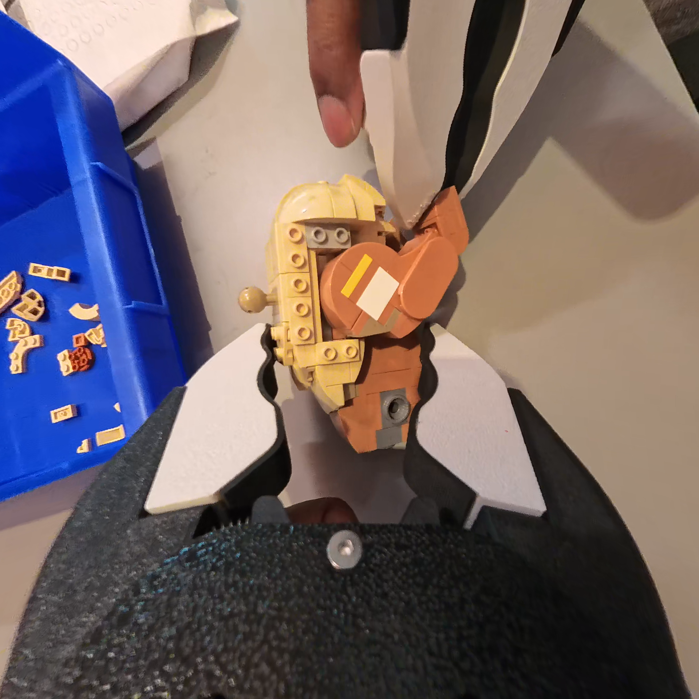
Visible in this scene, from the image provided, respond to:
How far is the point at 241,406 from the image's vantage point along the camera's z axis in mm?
82

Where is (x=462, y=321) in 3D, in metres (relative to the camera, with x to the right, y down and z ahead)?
(0.058, -0.015, 0.152)

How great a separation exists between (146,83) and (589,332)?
0.295 metres

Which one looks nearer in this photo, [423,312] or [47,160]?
[423,312]

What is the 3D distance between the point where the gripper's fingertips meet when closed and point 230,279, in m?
0.088

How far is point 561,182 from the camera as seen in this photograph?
5.80 inches

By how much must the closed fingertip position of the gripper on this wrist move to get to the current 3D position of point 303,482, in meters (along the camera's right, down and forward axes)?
(-0.025, 0.084, 0.019)

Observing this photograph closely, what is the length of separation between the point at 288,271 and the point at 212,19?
21.1 centimetres

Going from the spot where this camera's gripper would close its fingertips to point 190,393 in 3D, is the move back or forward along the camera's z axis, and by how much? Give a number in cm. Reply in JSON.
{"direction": "back", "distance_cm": 5.7}

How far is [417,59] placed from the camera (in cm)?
7.3

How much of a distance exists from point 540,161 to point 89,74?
0.263 meters

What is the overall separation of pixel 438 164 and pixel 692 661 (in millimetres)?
224

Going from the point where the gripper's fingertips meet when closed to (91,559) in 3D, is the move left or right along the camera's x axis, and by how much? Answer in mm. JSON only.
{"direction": "left", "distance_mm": 44}

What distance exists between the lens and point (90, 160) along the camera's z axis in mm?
144

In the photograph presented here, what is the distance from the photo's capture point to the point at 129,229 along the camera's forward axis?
0.152 meters

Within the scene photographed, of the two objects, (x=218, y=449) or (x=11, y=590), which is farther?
(x=11, y=590)

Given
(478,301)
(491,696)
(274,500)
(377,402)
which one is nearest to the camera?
(491,696)

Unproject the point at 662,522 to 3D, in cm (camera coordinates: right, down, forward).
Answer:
(13.7, 7.6, 12.9)

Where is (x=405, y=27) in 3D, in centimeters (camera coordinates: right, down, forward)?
(1.3, -7.4, 6.7)

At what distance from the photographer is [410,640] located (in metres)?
0.040

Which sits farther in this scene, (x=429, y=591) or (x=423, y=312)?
(x=423, y=312)

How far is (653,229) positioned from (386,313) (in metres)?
0.141

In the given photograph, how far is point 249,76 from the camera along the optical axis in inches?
7.42

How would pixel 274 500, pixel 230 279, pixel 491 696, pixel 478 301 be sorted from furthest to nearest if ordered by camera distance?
1. pixel 230 279
2. pixel 478 301
3. pixel 274 500
4. pixel 491 696

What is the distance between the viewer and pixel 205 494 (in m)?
0.061

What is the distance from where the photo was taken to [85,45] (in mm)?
172

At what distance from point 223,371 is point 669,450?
0.622 ft
